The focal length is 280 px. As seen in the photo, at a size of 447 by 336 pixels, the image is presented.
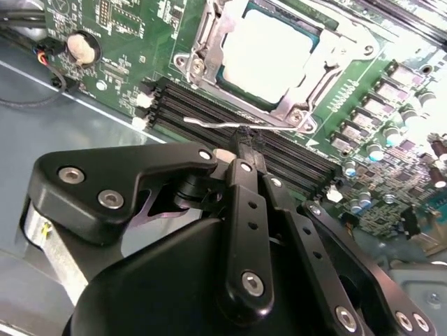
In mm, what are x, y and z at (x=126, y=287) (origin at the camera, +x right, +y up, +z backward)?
(-19, -24, -56)

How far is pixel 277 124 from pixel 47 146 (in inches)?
5.97

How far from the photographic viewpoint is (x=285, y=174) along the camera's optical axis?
0.21 m

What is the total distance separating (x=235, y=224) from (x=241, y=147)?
0.07m

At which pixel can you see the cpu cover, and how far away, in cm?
(207, 48), 16.2 cm

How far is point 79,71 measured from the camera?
0.668ft

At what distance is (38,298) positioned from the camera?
11.9cm

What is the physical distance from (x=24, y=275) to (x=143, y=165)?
0.294ft

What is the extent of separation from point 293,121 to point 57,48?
0.546ft

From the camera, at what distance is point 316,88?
16.2cm

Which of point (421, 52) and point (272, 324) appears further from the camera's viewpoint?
point (421, 52)

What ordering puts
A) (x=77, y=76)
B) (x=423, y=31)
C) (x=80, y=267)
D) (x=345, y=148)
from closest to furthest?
(x=80, y=267) < (x=423, y=31) < (x=345, y=148) < (x=77, y=76)

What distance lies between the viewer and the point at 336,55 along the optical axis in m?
0.15

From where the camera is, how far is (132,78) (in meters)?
0.20

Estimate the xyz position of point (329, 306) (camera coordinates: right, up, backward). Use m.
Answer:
(0.025, -0.033, -0.065)

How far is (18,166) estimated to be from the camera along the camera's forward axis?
0.16 meters

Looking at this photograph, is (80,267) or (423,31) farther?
(423,31)

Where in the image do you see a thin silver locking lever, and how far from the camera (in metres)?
(210, 124), 0.200 metres

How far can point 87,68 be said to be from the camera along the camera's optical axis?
0.657 feet
